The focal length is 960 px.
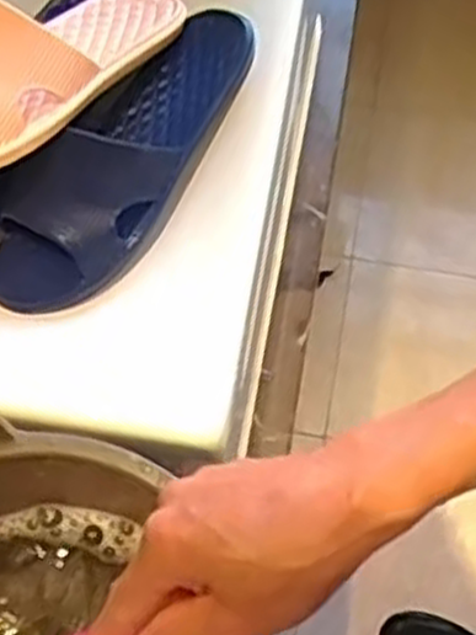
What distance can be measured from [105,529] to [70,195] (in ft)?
0.73

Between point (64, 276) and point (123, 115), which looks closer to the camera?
point (64, 276)

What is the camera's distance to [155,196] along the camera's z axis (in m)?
0.68

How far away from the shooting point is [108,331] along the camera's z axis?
0.70 meters

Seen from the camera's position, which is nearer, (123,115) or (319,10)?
(123,115)

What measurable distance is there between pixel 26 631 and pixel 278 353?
0.919 feet

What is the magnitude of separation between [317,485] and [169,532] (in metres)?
0.07

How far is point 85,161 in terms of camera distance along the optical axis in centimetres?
66.0

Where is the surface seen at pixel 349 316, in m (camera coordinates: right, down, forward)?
(0.178, -0.002, 1.522)

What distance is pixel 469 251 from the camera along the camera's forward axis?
59.08 inches

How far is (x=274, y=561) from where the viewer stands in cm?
39.8

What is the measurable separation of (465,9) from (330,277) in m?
0.50

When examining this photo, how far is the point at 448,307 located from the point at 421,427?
111.5 centimetres

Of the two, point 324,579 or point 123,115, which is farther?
point 123,115

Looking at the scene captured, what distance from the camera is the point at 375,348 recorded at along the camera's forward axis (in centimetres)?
142.4

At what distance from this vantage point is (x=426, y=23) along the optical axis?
1562mm

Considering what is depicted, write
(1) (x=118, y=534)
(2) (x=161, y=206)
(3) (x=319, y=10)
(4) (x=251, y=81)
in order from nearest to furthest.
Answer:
1. (1) (x=118, y=534)
2. (2) (x=161, y=206)
3. (4) (x=251, y=81)
4. (3) (x=319, y=10)

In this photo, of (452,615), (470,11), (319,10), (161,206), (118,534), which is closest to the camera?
(118,534)

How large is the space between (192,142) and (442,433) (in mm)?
361

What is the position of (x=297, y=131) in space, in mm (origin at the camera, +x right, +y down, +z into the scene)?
(50, -158, 808)

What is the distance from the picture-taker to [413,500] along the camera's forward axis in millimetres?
399

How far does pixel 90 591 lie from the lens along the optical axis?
624mm

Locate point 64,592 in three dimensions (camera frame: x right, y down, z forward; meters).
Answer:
(-0.110, 0.174, 0.625)
